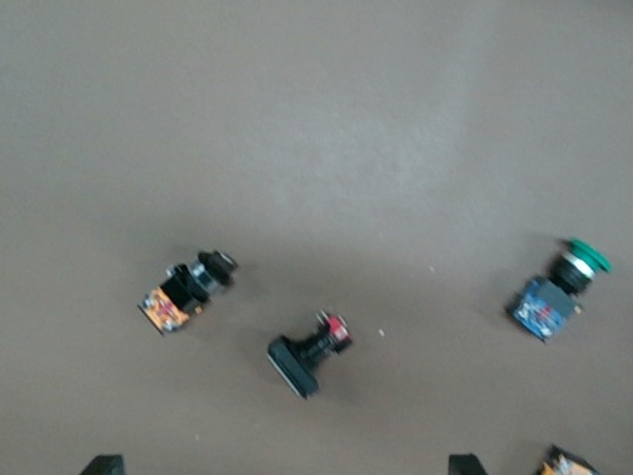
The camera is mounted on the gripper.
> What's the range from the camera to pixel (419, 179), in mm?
445 millimetres
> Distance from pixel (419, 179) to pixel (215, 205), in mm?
166 millimetres
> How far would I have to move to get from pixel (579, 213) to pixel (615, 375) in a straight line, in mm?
136 millimetres
